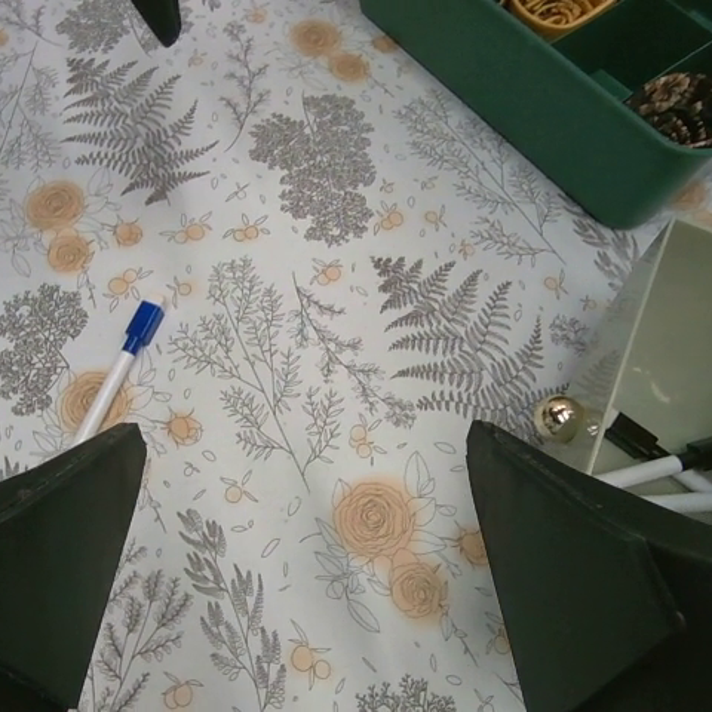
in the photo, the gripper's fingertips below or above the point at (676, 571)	above
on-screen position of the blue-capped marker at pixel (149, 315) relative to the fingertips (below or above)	above
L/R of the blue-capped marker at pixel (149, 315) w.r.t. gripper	left
